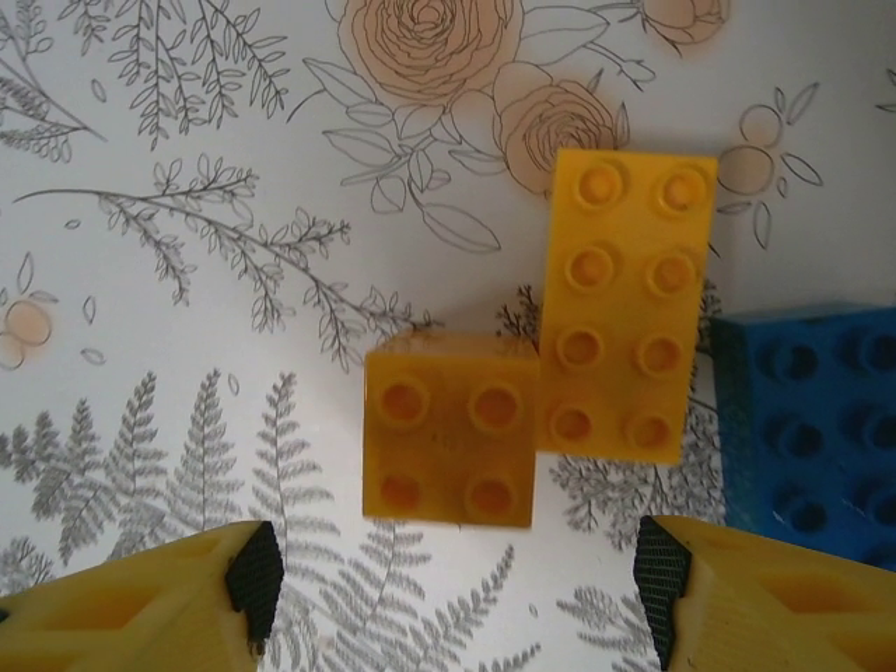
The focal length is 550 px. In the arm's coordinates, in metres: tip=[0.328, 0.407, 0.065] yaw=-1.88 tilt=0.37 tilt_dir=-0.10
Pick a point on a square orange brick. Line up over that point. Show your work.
Square orange brick: at (448, 437)
Going straight down, the gripper lands at: (461, 530)
Offset right in the picture ≈ -0.002 m
Offset up in the picture ≈ 0.017 m
Picture right, in the arm's axes = (cos(yaw), sin(yaw)) = (cos(-1.88), sin(-1.88)) = (-0.304, -0.953)
Picture up, in the arm's axes = (-sin(yaw), cos(yaw)) = (0.953, -0.304)
Move = offset right · picture right + offset up · picture up = -0.002 · (-0.304, -0.953) + 0.017 · (0.953, -0.304) = (0.017, -0.003) m
New position = tip + move = (0.328, 0.407) + (0.017, -0.003) = (0.345, 0.404) m
Length of the move = √(0.017² + (-0.003)²) = 0.017 m
Lined up before moving (within 0.02 m)? 0.017 < 0.02, so yes
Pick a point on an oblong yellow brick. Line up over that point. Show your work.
Oblong yellow brick: at (630, 301)
Going straight down, the gripper lands at: (461, 530)
Offset right in the picture ≈ 0.033 m
Offset up in the picture ≈ 0.040 m
Picture right, in the arm's axes = (cos(yaw), sin(yaw)) = (cos(-1.88), sin(-1.88)) = (-0.304, -0.953)
Picture up, in the arm's axes = (-sin(yaw), cos(yaw)) = (0.953, -0.304)
Move = offset right · picture right + offset up · picture up = 0.033 · (-0.304, -0.953) + 0.040 · (0.953, -0.304) = (0.028, -0.044) m
New position = tip + move = (0.328, 0.407) + (0.028, -0.044) = (0.356, 0.363) m
Length of the move = √(0.028² + (-0.044)²) = 0.052 m
Lined up before moving (within 0.02 m)? 0.052 ≥ 0.02, so no
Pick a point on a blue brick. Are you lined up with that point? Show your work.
Blue brick: at (812, 422)
Going straight down, the gripper lands at: (461, 530)
Offset right in the picture ≈ 0.071 m
Offset up in the picture ≈ 0.015 m
Picture right, in the arm's axes = (cos(yaw), sin(yaw)) = (cos(-1.88), sin(-1.88)) = (-0.304, -0.953)
Picture up, in the arm's axes = (-sin(yaw), cos(yaw)) = (0.953, -0.304)
Move = offset right · picture right + offset up · picture up = 0.071 · (-0.304, -0.953) + 0.015 · (0.953, -0.304) = (-0.007, -0.072) m
New position = tip + move = (0.328, 0.407) + (-0.007, -0.072) = (0.321, 0.335) m
Length of the move = √((-0.007)² + (-0.072)²) = 0.072 m
Lined up (within 0.02 m)? 0.072 ≥ 0.02, so no
